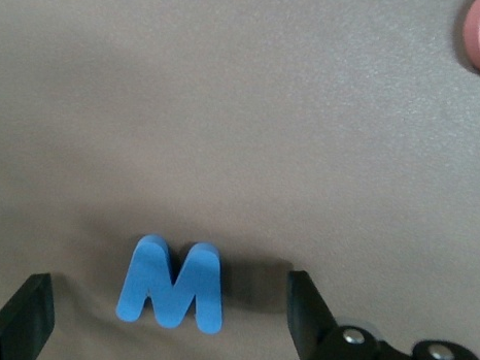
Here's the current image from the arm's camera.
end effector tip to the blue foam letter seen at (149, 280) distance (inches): 0.9
